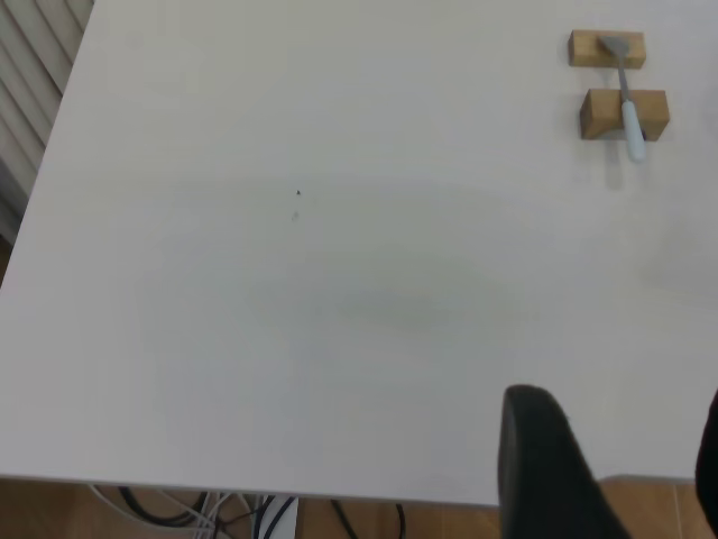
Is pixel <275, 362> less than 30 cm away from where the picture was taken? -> no
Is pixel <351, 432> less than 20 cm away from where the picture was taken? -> no
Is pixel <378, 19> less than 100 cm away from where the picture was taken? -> yes
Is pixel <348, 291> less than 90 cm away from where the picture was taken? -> yes
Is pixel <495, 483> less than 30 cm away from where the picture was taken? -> no
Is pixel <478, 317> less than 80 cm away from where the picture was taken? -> yes
